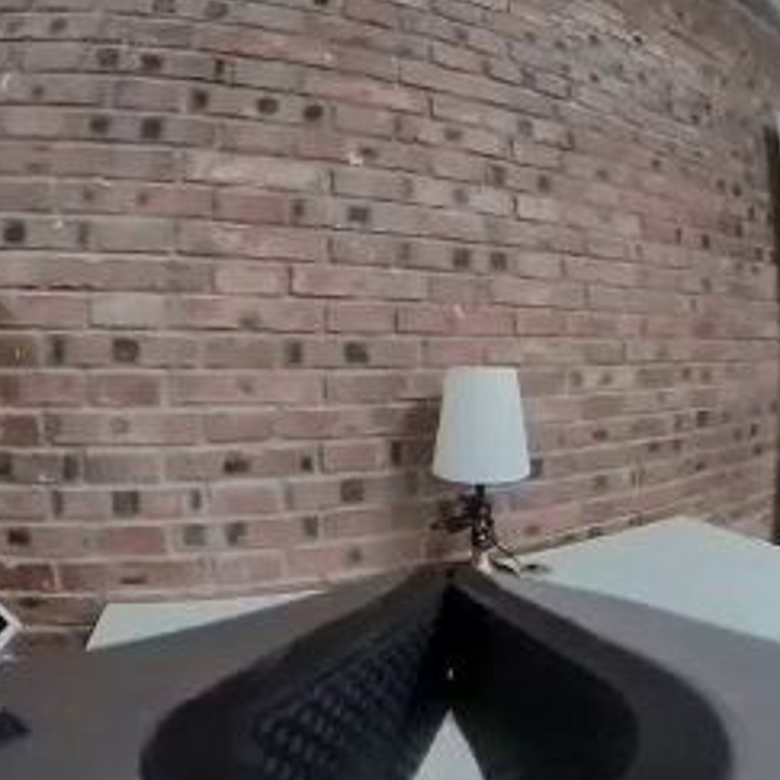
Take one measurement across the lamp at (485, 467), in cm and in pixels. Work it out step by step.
Real span ≈ 14.4 cm
Endpoints: (434, 467), (528, 467)
Span in pixels = 528 - 434 = 94 px
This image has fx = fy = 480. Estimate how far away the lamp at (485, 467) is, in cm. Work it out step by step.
Depth = focal length * real span / span in pixels = 480 * 14.4 / 94 = 73.5 cm
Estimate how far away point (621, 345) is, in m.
1.046
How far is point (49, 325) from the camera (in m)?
0.601
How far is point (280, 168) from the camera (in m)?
0.757
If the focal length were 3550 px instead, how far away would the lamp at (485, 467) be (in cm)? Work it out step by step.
Depth = focal length * real span / span in pixels = 3550 * 14.4 / 94 = 543.8 cm
